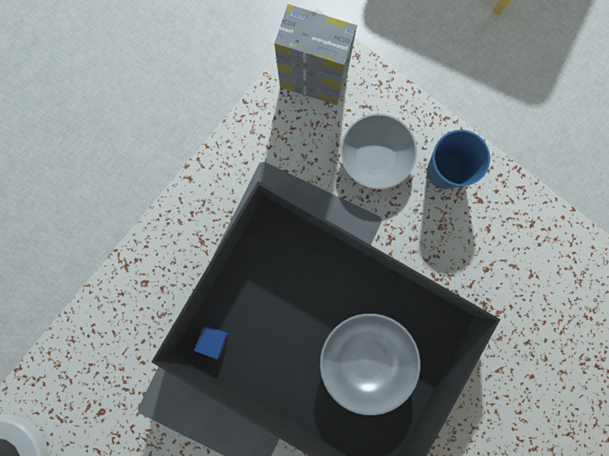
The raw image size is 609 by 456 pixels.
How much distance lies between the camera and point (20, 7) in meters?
1.715

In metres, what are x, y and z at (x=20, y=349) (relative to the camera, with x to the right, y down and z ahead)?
(-0.746, 0.321, 1.628)

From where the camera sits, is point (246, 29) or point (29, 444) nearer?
point (29, 444)

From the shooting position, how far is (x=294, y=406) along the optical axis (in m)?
0.984

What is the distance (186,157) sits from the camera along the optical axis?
167.5 cm

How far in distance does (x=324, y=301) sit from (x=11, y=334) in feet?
3.400

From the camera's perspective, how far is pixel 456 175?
3.336ft

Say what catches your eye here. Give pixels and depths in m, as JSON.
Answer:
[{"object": "box", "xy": [314, 53], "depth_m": 0.846}]

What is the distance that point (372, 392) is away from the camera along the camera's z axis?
971mm

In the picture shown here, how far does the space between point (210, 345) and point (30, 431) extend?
30.9 centimetres

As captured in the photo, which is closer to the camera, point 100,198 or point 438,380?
point 438,380

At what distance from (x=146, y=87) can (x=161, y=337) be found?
91.7 cm

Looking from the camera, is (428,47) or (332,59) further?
(428,47)

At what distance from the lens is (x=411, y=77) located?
66.73 inches

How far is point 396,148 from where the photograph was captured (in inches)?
40.05

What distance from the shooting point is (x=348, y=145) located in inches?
39.54

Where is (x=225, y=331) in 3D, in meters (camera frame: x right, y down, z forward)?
(-0.127, 0.167, 0.995)

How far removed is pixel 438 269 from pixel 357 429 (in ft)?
0.943
